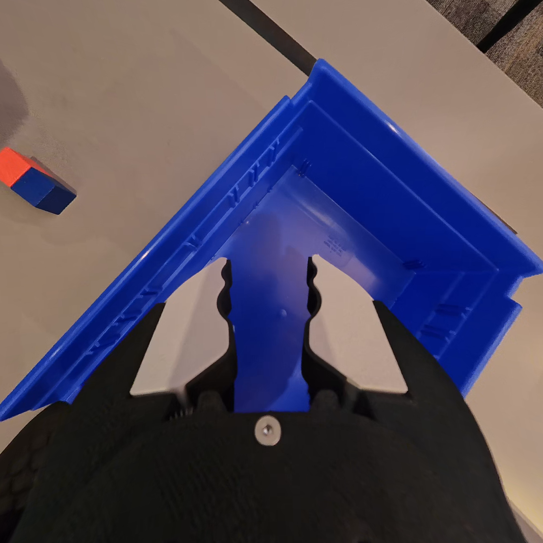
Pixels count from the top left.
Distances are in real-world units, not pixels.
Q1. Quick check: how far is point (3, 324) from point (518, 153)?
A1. My estimate is 589 mm.

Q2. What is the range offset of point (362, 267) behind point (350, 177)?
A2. by 44 mm

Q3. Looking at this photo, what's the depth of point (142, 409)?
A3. 58 mm or so.

